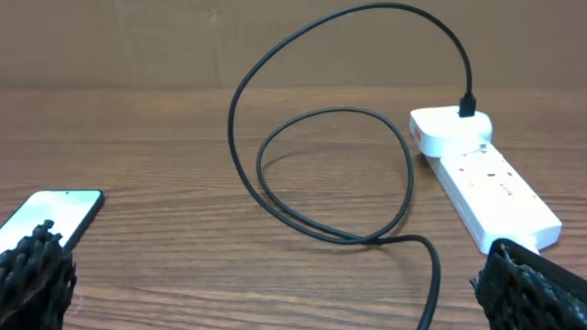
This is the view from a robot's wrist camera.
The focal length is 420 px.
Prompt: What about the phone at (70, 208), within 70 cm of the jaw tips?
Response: Yes

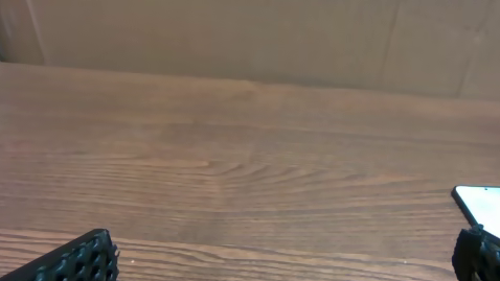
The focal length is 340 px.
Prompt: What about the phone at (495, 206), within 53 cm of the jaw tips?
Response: Yes

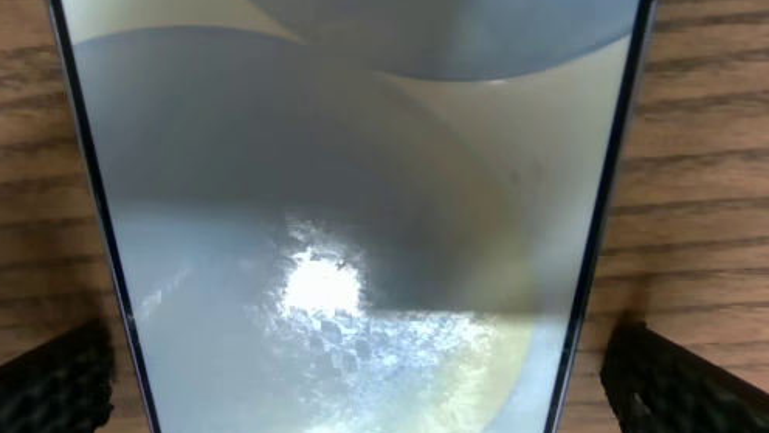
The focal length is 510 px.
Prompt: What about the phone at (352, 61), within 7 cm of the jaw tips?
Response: Yes

